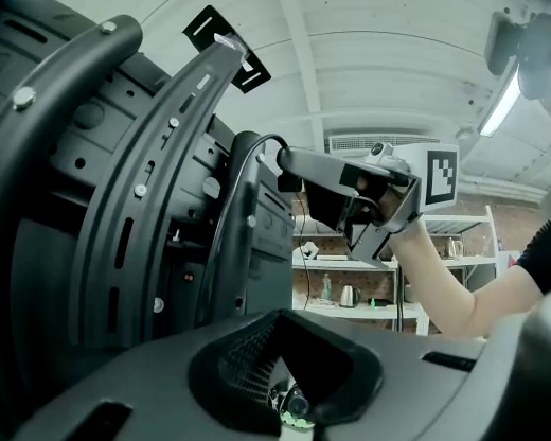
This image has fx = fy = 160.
### How far does the camera sit from pixel (372,174)? Give it in mm. Digits only.
116

### For pixel (332,96) and pixel (256,152), which is farther from the camera?
pixel (332,96)

### I need to know: is pixel (301,101) nearer the camera than pixel (244,147) is?
Nope.

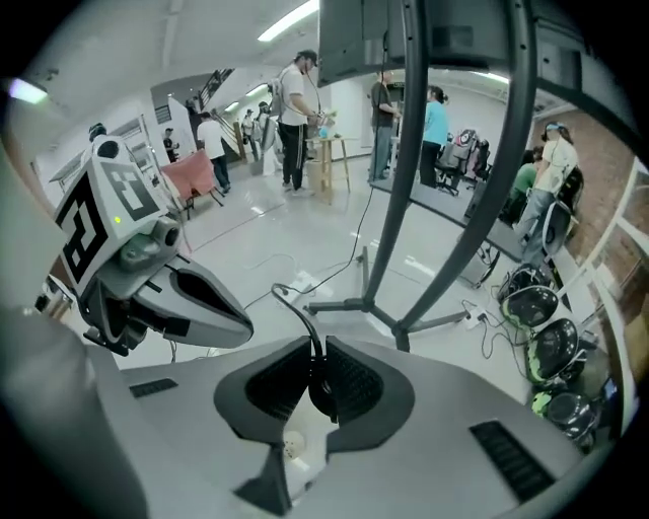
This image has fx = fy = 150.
### How far does the camera sit from pixel (443,287)? Give it in mm. Digits only.
378

### For pixel (370,361) and pixel (438,304), which is farther from the camera?
pixel (438,304)

### I need to know: is pixel (440,187) nearer the camera than pixel (335,374) is?
Nope.

